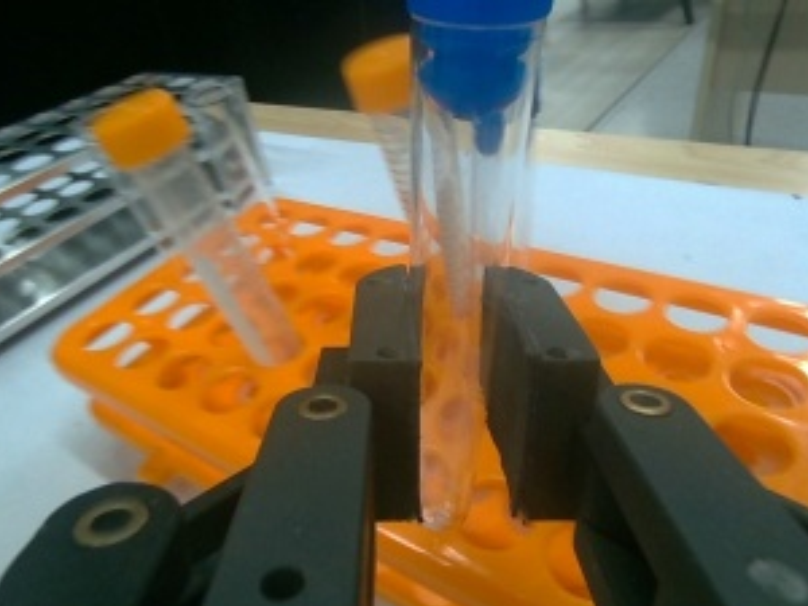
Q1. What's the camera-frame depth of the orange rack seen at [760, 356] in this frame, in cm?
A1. It's about 16.0 cm away.

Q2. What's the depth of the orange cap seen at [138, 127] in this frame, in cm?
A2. It's about 13.6 cm away.

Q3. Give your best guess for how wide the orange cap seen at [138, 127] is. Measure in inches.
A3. 0.8 in, roughly.

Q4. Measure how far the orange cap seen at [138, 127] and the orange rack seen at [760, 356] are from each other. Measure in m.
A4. ~0.171 m

